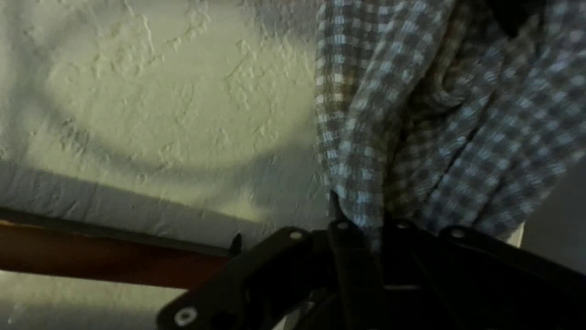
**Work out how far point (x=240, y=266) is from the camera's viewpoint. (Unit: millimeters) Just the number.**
102

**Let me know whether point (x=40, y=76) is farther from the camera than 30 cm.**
No.

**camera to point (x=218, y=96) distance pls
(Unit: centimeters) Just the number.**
17.5

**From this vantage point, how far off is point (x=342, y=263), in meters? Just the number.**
0.097

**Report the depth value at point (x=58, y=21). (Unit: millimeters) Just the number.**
146

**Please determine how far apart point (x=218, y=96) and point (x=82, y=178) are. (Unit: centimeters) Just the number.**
7.4

